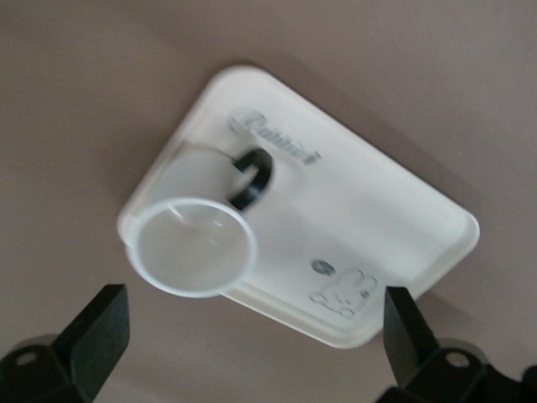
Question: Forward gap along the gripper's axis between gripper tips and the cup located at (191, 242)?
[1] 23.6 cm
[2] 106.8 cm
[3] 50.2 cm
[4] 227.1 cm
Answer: [1]

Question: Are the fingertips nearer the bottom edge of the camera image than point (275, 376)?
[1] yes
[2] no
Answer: [2]

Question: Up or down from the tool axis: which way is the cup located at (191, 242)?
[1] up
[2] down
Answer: [2]

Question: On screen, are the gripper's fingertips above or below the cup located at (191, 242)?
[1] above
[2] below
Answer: [2]

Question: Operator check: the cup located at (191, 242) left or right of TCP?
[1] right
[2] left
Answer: [2]

